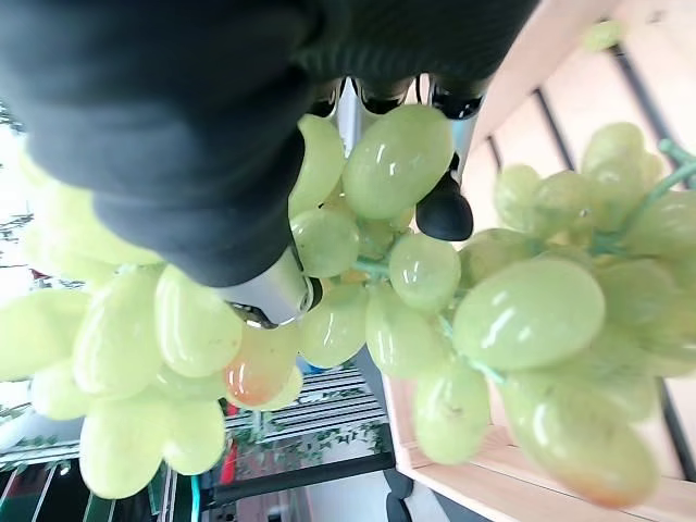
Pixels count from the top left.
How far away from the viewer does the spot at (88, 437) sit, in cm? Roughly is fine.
11 cm
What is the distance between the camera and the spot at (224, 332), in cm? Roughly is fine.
10 cm
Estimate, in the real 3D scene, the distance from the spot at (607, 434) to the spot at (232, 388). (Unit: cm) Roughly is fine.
11 cm
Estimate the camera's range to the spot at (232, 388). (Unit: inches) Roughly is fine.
5 in
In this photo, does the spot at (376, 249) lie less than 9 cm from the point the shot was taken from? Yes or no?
no
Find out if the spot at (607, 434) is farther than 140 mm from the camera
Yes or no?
no
